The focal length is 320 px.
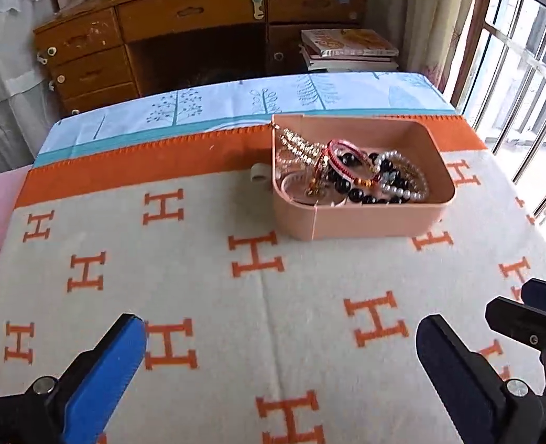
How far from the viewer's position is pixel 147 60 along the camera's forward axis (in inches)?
43.15

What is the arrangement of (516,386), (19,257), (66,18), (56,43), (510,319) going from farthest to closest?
(56,43), (66,18), (19,257), (510,319), (516,386)

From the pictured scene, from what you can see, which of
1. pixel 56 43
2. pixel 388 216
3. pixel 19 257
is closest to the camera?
pixel 388 216

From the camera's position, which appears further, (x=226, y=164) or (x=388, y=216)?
(x=226, y=164)

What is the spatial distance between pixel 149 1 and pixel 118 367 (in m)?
1.109

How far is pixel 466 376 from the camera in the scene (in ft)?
0.232

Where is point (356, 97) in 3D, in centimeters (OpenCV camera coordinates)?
(12.4, -18.6, 44.5)

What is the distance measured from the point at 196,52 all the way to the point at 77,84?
57.6 cm

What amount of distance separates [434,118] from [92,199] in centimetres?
47.6

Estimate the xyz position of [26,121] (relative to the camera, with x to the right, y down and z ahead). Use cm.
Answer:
(-97.0, -39.7, 95.2)

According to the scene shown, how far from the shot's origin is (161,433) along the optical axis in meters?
0.199

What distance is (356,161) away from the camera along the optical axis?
0.348 metres

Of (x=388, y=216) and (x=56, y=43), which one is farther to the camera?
(x=56, y=43)

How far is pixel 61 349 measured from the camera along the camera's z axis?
0.236 meters

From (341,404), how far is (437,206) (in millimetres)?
186

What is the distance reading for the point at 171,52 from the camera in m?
1.283

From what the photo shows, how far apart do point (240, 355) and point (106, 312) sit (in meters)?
0.132

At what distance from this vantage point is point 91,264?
0.290 m

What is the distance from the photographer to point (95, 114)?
0.459 meters

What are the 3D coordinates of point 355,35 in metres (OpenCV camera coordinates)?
(0.248, -0.566, 0.839)

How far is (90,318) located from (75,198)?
165mm

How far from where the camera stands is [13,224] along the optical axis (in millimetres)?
326

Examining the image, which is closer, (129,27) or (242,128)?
(242,128)
